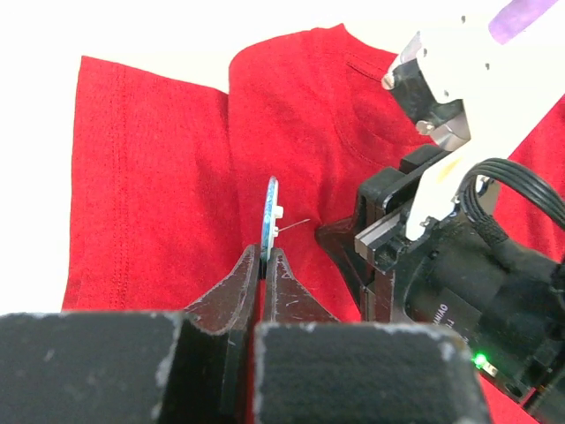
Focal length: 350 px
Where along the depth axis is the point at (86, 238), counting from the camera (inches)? Maybe 8.6 in.
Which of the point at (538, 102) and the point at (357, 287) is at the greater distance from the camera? The point at (357, 287) sits farther back.
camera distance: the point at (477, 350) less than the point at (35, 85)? Yep
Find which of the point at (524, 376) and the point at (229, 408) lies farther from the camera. I think the point at (524, 376).
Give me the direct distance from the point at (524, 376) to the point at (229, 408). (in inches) Around 4.6 in.
